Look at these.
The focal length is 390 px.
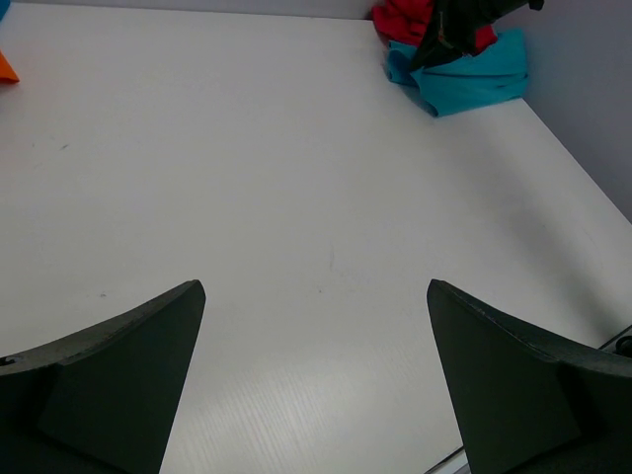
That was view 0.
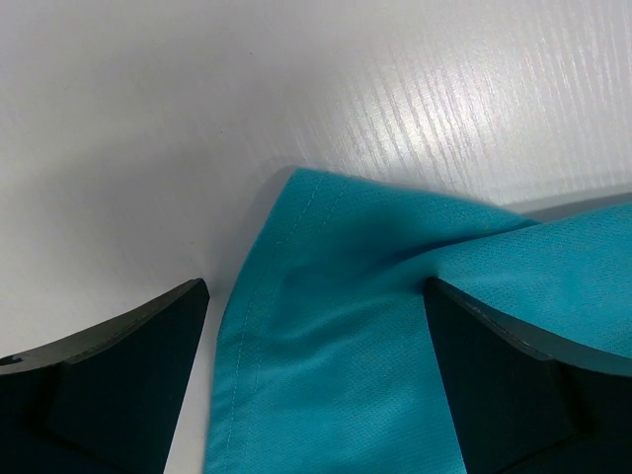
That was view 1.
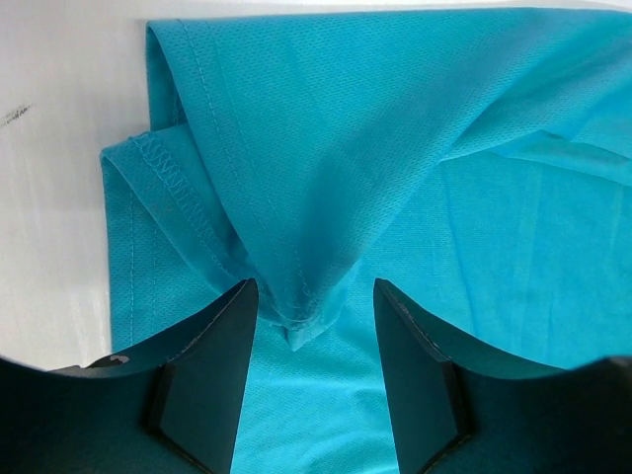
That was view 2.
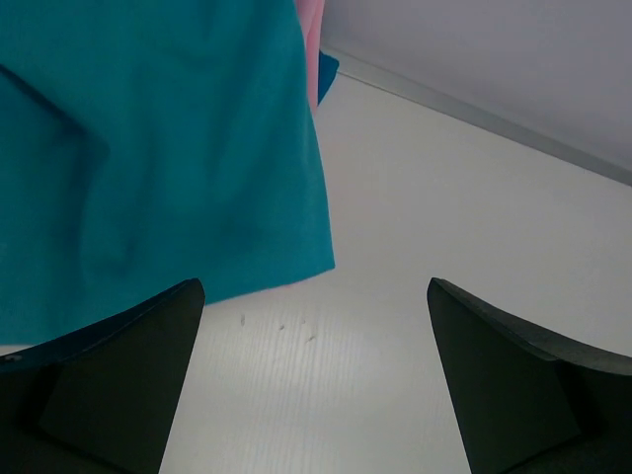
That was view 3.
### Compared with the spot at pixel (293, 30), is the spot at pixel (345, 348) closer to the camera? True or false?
false

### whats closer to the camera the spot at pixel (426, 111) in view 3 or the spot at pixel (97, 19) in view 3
The spot at pixel (97, 19) in view 3.

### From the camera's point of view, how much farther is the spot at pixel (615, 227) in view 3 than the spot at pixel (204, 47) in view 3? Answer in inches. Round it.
I'd say 12 inches.

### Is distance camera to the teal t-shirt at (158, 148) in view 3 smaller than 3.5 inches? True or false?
false

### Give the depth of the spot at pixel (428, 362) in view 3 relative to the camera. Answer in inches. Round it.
The spot at pixel (428, 362) in view 3 sits about 15 inches away.

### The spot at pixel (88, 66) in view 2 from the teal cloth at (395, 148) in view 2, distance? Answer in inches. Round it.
Around 5 inches, point to point.

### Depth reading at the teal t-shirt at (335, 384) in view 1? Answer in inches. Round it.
6 inches or so.

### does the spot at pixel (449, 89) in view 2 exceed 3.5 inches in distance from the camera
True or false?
true

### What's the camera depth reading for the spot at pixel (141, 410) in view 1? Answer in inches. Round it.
That's 4 inches.

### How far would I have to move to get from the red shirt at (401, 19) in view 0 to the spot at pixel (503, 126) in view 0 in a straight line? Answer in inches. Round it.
About 12 inches, straight-line.

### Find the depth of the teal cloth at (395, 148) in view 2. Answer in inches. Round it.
6 inches, roughly.

